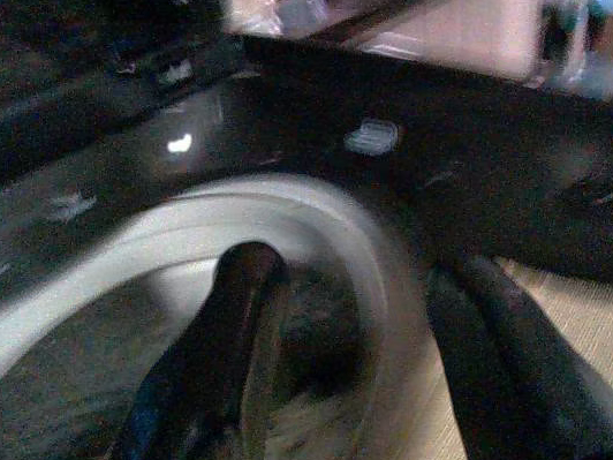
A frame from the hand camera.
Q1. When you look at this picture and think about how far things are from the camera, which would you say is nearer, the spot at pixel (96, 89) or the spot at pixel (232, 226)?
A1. the spot at pixel (96, 89)

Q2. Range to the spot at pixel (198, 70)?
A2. 41 cm

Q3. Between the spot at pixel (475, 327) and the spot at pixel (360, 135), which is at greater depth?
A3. the spot at pixel (360, 135)

